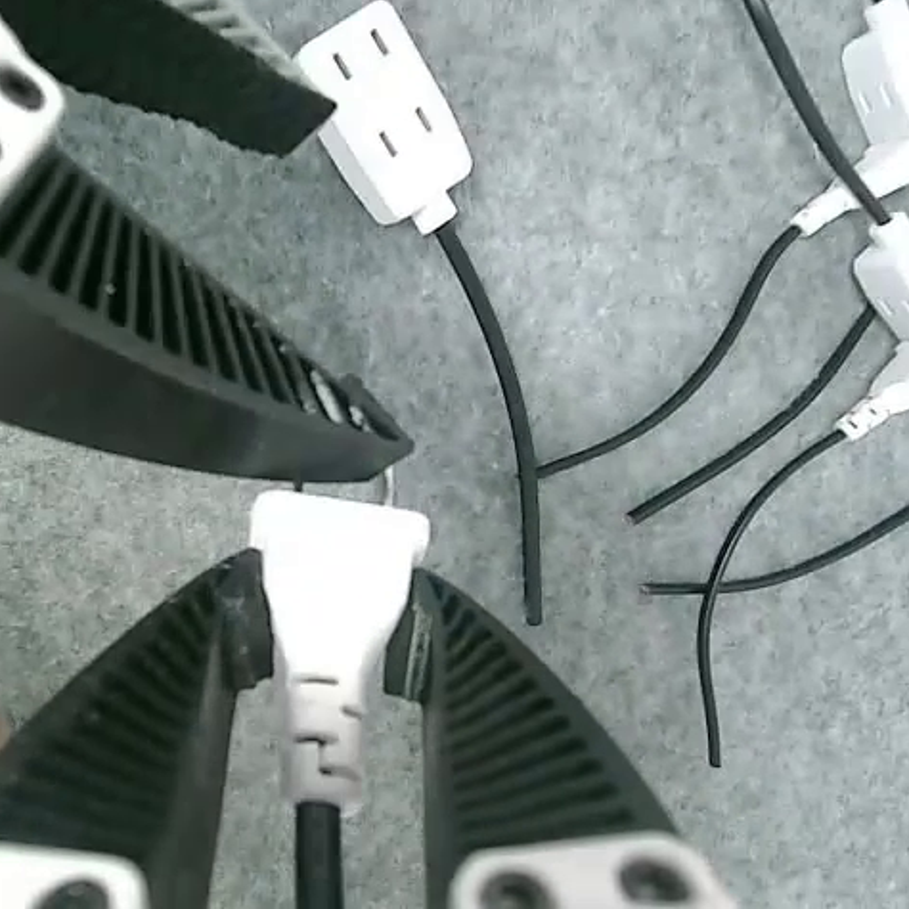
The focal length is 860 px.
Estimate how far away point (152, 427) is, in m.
0.093
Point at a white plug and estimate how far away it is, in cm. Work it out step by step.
Pixel: (393, 138)
Edges: (331, 28), (443, 224)
Apparent size = √((443 - 331)² + (224 - 28)²) = 226 px
Real size ≈ 5.7 cm
Distance from the camera = focal length · real size / apparent size = 860 · 5.7 / 226 = 21.7 cm
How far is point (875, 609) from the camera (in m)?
0.325
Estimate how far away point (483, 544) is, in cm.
27.2
